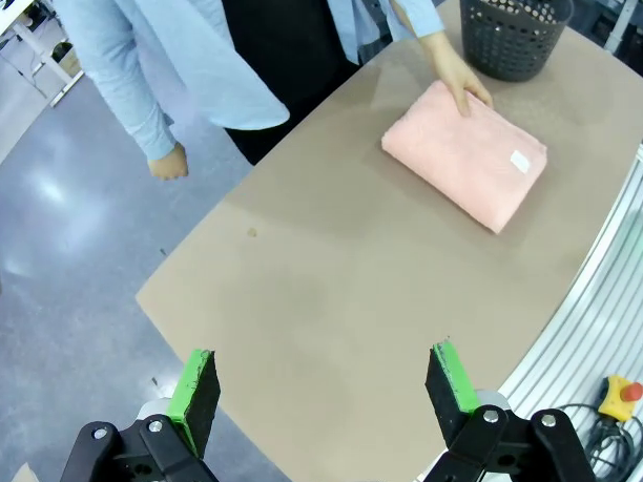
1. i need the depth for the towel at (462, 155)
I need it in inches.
23.8 in
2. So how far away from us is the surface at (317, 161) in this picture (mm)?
720 mm
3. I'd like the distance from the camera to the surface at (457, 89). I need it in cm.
61.5 cm
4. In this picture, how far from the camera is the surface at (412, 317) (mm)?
593 mm
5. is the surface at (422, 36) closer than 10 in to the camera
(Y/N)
N
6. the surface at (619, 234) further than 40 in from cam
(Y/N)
N
